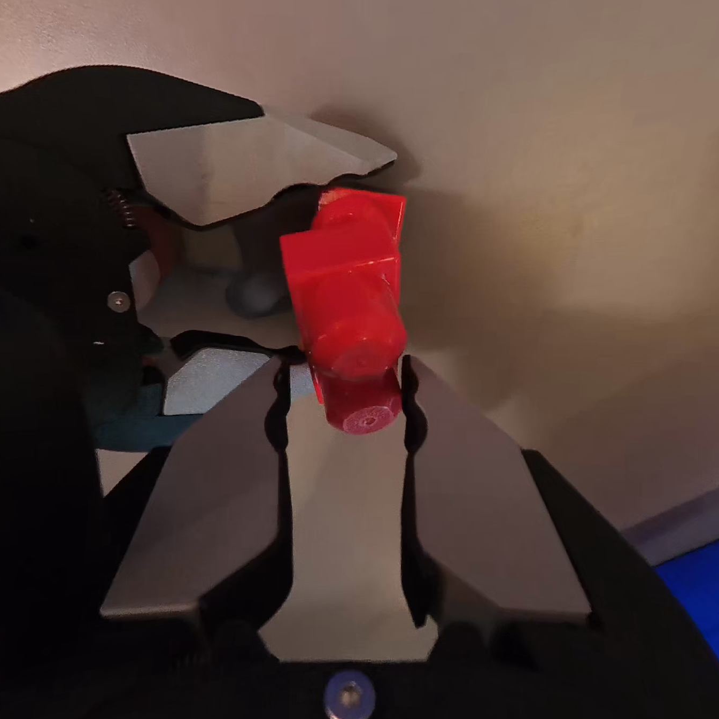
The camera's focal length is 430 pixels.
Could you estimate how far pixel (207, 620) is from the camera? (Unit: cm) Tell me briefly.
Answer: The camera is 5.9 centimeters from pixel (207, 620).
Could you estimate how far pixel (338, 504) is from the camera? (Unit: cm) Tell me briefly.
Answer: The camera is 26.5 centimeters from pixel (338, 504).
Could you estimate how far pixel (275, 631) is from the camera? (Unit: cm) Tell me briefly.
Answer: The camera is 31.9 centimeters from pixel (275, 631).
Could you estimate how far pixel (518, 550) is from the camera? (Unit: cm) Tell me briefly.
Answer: The camera is 7.0 centimeters from pixel (518, 550).
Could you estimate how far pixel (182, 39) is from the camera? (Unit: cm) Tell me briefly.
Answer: The camera is 17.5 centimeters from pixel (182, 39).
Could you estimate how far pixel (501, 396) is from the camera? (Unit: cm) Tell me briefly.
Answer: The camera is 23.1 centimeters from pixel (501, 396).
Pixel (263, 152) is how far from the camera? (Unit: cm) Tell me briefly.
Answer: The camera is 13.5 centimeters from pixel (263, 152).
